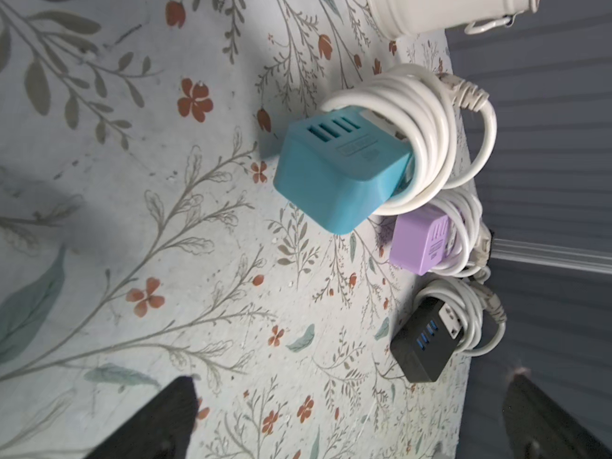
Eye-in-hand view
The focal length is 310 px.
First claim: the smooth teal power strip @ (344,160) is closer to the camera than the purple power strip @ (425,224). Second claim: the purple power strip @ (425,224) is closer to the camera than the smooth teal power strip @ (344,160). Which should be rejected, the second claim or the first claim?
The second claim

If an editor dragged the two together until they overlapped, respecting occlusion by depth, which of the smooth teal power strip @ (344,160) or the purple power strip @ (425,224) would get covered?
The purple power strip

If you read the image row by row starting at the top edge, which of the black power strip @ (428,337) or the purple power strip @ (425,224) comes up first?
The purple power strip

